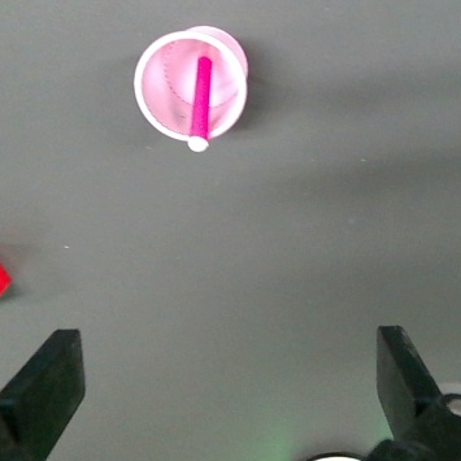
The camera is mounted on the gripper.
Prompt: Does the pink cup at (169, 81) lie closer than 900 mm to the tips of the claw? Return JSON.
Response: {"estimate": true}

